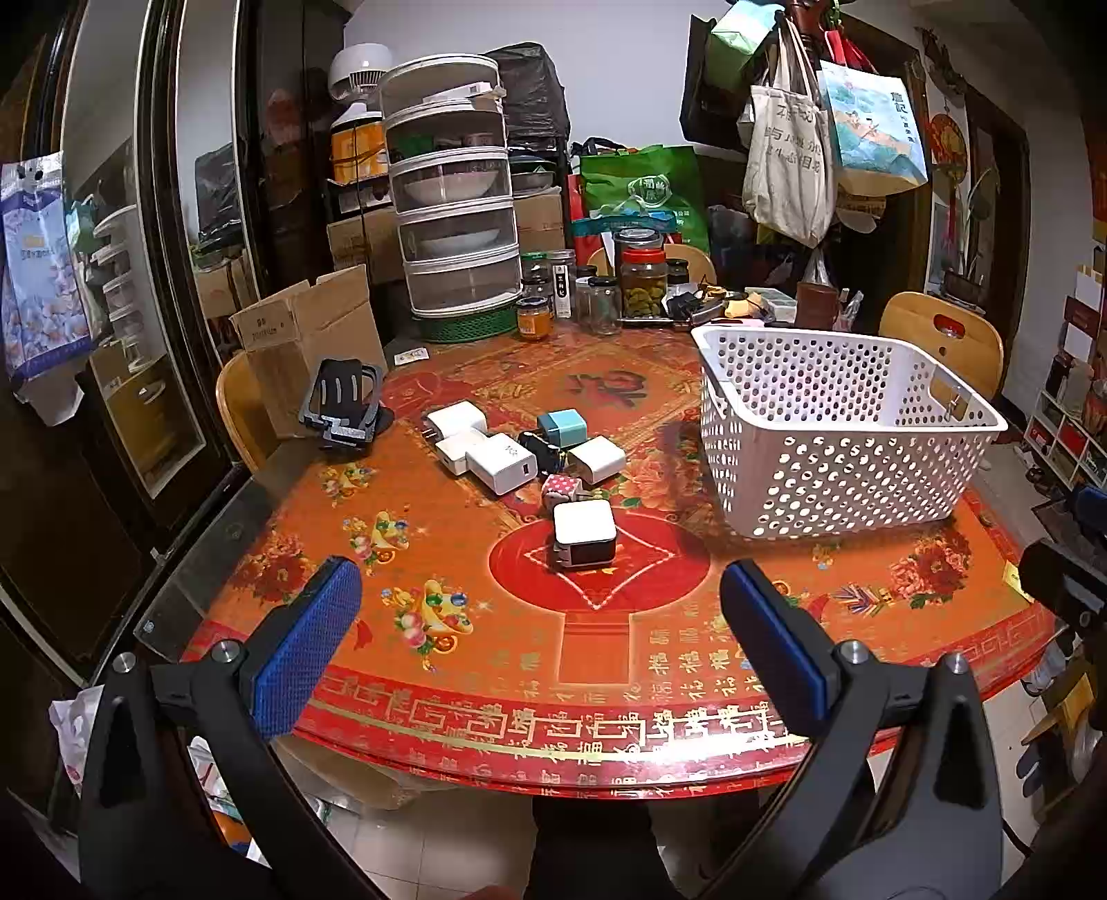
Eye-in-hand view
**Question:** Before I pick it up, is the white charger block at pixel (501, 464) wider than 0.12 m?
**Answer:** No.

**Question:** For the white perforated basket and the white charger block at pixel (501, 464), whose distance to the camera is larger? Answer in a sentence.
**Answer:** Given the white perforated basket and the white charger block at pixel (501, 464), the farther one from the lens is the white charger block.

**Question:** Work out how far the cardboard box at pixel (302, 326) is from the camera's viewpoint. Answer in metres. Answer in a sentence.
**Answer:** The distance from the camera to the cardboard box at pixel (302, 326) is 0.476 m.

